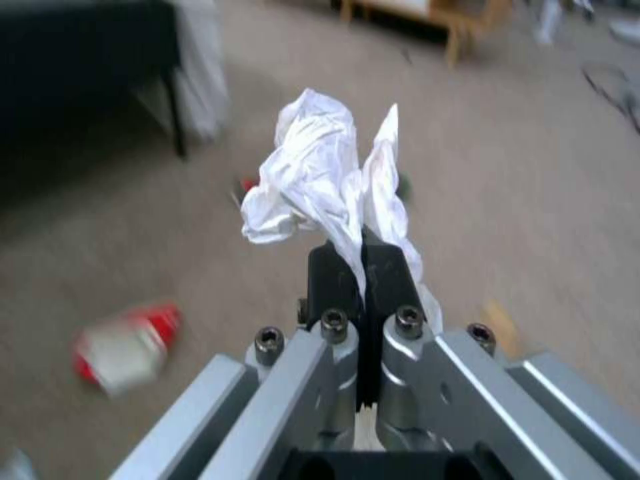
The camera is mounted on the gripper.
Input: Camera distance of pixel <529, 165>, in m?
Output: 0.680 metres
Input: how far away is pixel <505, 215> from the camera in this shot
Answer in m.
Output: 0.593 metres
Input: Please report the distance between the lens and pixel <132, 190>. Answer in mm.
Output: 532 millimetres
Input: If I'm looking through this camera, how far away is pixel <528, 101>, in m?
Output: 0.820 metres
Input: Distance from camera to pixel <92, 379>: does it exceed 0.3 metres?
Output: Yep
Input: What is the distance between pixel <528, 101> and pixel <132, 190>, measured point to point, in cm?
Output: 91.4 centimetres
